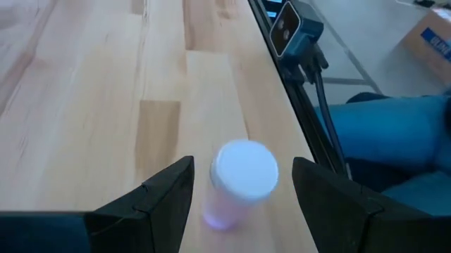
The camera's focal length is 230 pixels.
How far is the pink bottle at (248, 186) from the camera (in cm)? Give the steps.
True span ≈ 2.4 cm
Opposite edges: (210, 180), (270, 191)
Span in pixels = √((270 - 210)² + (191 - 180)²) = 61 px
Distance = focal length · true span / span in pixels = 230 · 2.4 / 61 = 9.0 cm
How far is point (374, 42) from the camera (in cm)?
218.2
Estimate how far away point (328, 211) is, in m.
0.08
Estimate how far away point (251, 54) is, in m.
0.25
